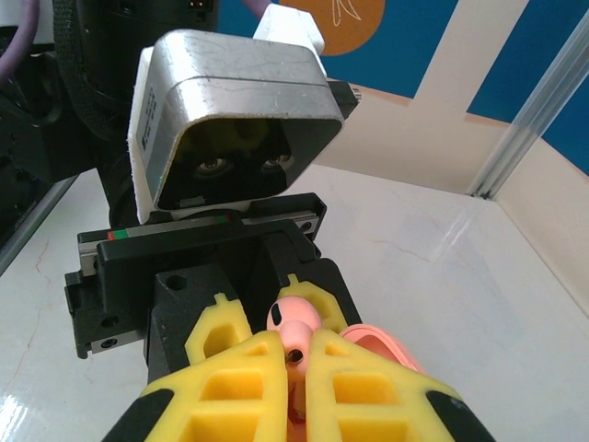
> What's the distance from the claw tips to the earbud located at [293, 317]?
13 mm
